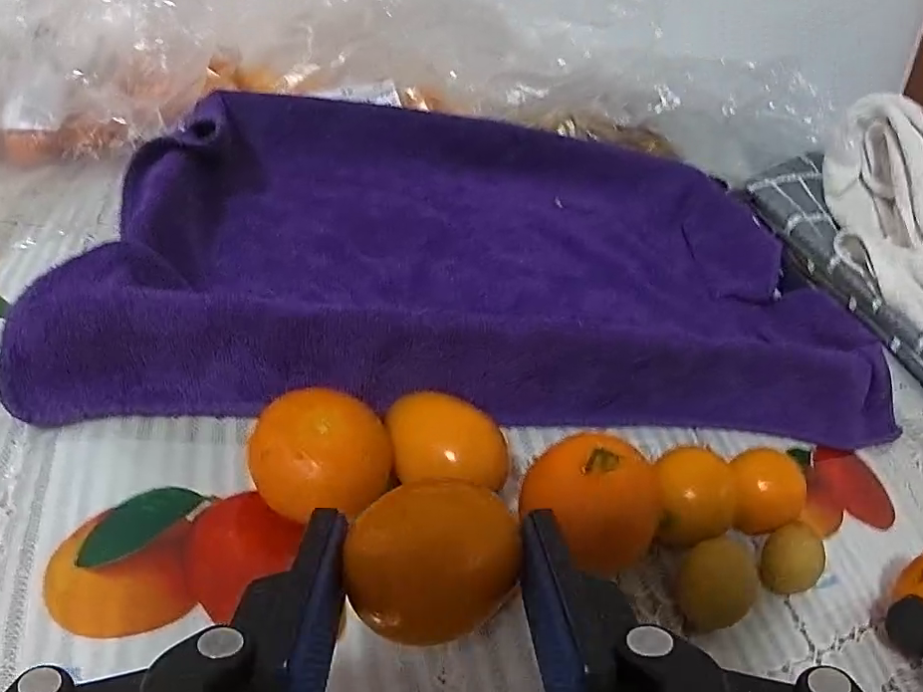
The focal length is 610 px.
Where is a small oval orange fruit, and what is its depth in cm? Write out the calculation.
Pixel: (318, 450)
Edges: (248, 462), (391, 445)
Size in the image = √((391 − 248)² + (462 − 445)²) = 144 px
Actual size ≈ 3.8 cm
Distance = focal length × actual size ÷ size in the image = 610 × 3.8 ÷ 144 = 16.1 cm
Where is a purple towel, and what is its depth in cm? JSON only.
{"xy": [372, 252], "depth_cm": 26.6}
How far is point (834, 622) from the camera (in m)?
0.169
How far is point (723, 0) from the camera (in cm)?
43.1
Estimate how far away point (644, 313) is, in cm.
28.0
